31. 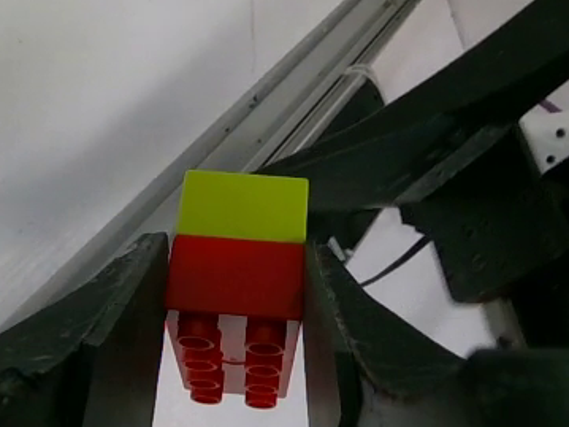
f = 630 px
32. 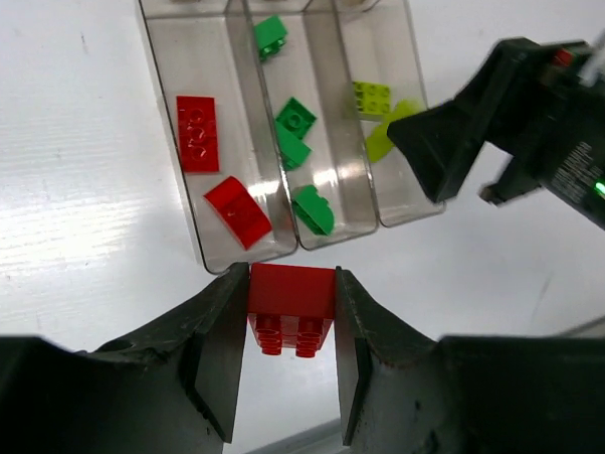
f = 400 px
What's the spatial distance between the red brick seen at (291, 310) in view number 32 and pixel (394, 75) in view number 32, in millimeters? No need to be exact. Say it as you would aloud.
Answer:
Three hundred sixty-six millimetres.
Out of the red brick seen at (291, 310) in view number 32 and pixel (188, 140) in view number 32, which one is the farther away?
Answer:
Pixel (188, 140) in view number 32.
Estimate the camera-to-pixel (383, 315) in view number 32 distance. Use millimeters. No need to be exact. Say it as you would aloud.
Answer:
Ninety-five millimetres.
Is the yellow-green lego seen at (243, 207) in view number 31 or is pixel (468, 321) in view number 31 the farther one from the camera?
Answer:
Pixel (468, 321) in view number 31.
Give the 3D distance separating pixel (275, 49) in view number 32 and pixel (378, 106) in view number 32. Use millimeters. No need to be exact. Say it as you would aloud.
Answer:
One hundred fourteen millimetres.
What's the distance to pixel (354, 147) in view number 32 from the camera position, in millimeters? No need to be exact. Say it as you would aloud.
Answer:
Three hundred sixty-four millimetres.
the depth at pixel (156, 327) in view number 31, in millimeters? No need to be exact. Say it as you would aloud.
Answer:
One hundred twenty-seven millimetres.
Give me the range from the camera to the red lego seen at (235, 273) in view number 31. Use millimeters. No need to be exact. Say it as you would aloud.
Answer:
One hundred forty-five millimetres.
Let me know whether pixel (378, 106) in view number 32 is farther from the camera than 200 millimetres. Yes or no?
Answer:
Yes.
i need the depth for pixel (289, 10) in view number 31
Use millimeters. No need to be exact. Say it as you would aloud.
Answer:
Five hundred twelve millimetres.
